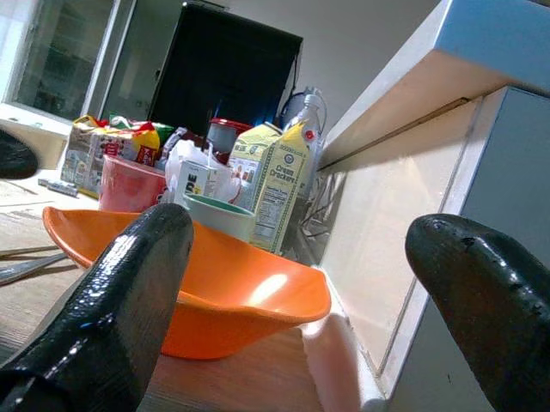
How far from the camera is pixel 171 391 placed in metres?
0.179

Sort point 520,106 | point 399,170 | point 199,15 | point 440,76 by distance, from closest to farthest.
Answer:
point 520,106 → point 440,76 → point 399,170 → point 199,15

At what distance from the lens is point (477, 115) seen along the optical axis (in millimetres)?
181

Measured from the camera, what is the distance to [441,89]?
198mm

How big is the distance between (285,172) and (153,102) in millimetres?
442

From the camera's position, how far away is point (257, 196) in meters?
0.517

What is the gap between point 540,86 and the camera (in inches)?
6.22

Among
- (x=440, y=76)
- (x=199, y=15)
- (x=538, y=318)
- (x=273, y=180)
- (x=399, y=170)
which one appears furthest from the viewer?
(x=199, y=15)

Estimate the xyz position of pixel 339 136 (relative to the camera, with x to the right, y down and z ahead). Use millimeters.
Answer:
(83, -83, 435)

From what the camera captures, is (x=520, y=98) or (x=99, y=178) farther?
(x=99, y=178)

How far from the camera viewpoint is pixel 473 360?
0.256 ft

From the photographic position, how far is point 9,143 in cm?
17.5

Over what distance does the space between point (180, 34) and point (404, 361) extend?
82.9 cm

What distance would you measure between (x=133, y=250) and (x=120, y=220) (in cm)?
23.8

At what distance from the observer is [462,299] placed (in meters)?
0.081

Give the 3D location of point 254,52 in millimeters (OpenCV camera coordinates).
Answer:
(-44, -347, 802)

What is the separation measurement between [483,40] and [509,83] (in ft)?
0.082

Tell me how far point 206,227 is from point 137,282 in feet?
0.942

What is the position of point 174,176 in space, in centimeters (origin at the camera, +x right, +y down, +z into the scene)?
(-14.5, -3.7, 50.8)

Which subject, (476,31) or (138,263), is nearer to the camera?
(138,263)

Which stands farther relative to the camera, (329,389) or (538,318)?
(329,389)

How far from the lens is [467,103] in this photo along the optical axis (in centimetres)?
19.6

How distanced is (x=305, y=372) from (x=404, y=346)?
0.302 feet
